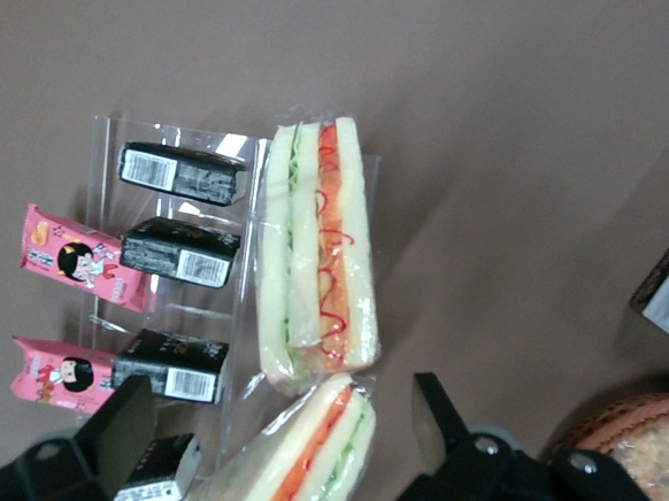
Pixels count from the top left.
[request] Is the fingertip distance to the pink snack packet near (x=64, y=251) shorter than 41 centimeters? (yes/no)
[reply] Yes
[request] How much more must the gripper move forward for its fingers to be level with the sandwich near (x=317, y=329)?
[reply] Approx. 1.2 inches.
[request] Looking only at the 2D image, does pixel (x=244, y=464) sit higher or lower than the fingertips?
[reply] In the 2D image, pixel (x=244, y=464) appears lower than the fingertips.
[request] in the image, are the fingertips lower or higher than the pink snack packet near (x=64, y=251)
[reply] In the image, the fingertips appear lower than the pink snack packet near (x=64, y=251).
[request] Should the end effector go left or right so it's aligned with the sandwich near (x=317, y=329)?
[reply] Right, that's it.
